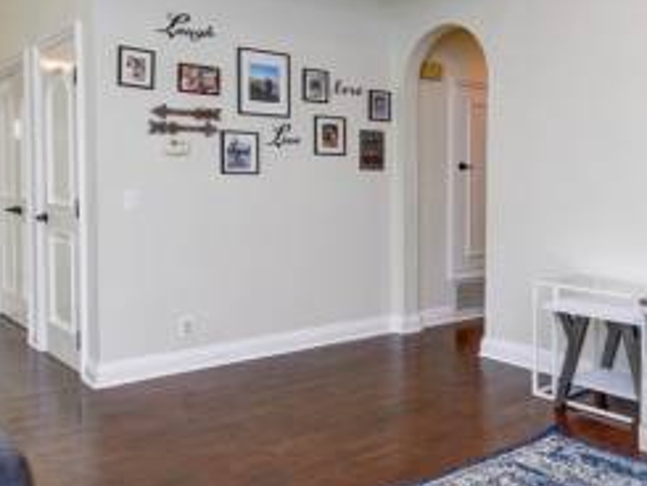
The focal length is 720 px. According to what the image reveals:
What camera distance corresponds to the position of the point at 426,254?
5.62 m

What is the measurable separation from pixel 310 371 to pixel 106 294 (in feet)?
4.07

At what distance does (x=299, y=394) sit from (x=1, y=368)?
2.03 metres

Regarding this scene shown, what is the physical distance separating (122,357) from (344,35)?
2.56m

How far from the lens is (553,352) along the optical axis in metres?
3.96

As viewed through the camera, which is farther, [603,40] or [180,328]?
[180,328]

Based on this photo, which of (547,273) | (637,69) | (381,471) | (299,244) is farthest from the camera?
(299,244)

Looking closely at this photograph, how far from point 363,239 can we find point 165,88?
1.77m

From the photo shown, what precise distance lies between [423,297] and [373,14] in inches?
86.2

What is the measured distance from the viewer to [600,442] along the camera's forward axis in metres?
3.17

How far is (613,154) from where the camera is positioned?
12.3ft

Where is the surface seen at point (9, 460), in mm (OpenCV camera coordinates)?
(-770, 545, 2031)

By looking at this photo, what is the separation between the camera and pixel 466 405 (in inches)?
147

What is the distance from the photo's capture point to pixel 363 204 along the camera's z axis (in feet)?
17.5

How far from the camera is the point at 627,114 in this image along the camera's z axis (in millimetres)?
3637

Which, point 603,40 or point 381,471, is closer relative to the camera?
point 381,471

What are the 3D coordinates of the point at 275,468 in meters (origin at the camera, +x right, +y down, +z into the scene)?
(-0.17, 0.93, 3.11)

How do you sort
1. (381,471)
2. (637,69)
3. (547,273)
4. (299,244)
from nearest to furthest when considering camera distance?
(381,471) → (637,69) → (547,273) → (299,244)

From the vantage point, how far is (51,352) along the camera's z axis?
17.2 ft

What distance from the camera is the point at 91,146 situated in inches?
170

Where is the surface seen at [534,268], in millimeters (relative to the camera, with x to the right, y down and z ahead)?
(1323, 157, 4321)

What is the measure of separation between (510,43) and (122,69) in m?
2.30

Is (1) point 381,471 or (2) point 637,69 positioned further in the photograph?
(2) point 637,69
